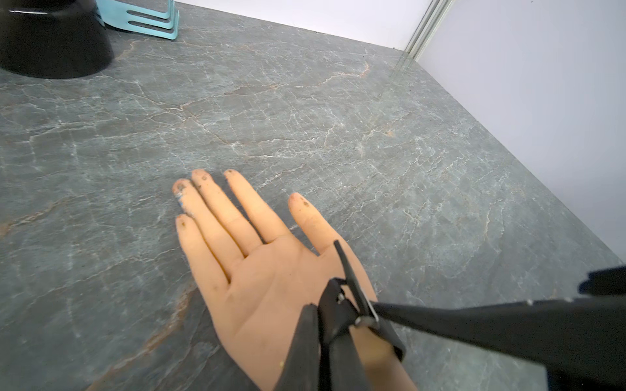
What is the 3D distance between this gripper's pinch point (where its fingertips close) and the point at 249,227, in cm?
8.3

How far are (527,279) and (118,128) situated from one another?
44.9 centimetres

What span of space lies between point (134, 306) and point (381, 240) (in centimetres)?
19.3

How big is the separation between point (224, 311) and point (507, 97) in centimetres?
63.2

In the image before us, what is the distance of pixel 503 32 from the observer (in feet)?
1.552

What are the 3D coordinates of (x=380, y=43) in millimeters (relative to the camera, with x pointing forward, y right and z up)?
(594, 176, 377)

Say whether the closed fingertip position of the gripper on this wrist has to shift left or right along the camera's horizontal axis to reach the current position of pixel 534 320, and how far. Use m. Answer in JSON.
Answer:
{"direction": "right", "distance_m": 0.048}

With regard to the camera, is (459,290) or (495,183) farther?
(495,183)

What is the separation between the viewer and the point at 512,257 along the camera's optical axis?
0.269 metres

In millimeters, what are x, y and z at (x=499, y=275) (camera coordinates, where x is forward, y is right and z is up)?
(244, 204, -86)

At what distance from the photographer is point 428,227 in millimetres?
250

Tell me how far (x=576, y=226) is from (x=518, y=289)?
0.844 feet

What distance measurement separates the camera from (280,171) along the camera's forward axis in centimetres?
22.4

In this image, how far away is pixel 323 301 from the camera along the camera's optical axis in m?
0.080

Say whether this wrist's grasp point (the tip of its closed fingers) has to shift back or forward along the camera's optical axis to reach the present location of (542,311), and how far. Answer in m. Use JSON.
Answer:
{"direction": "back", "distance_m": 0.047}

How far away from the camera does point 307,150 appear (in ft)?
0.835

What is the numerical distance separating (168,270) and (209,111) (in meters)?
0.163

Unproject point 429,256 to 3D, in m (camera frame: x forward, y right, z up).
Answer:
(0.226, 0.117, -0.061)

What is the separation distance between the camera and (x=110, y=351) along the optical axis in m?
0.116

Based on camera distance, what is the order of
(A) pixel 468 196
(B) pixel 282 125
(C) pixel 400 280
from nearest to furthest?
1. (C) pixel 400 280
2. (B) pixel 282 125
3. (A) pixel 468 196

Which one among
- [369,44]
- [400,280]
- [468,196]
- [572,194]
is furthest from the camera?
[369,44]

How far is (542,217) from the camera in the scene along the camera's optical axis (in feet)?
1.143

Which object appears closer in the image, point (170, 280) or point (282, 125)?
point (170, 280)

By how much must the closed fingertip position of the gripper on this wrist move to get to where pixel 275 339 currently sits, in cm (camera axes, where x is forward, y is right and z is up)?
(1.5, -2.0, -1.9)

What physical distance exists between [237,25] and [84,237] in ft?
1.228

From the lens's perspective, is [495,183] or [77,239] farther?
[495,183]

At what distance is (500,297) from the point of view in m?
0.226
